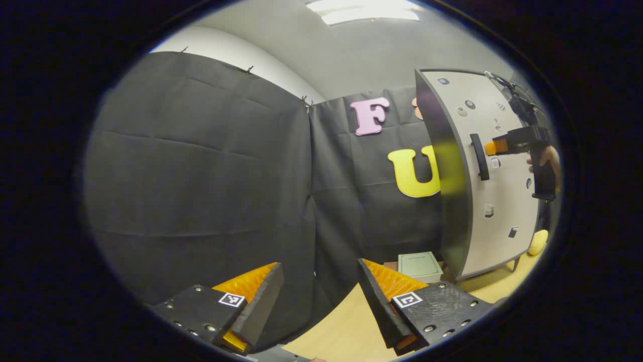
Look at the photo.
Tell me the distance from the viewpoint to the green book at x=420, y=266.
50.0 centimeters
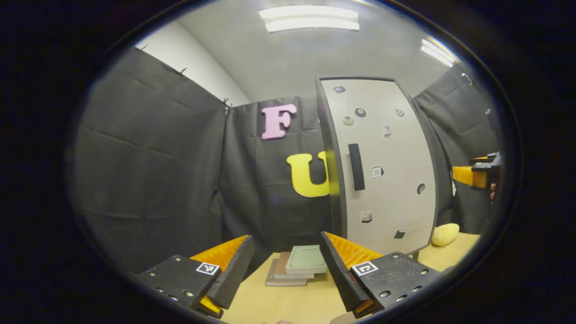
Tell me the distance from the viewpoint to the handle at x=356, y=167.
38.6 centimeters
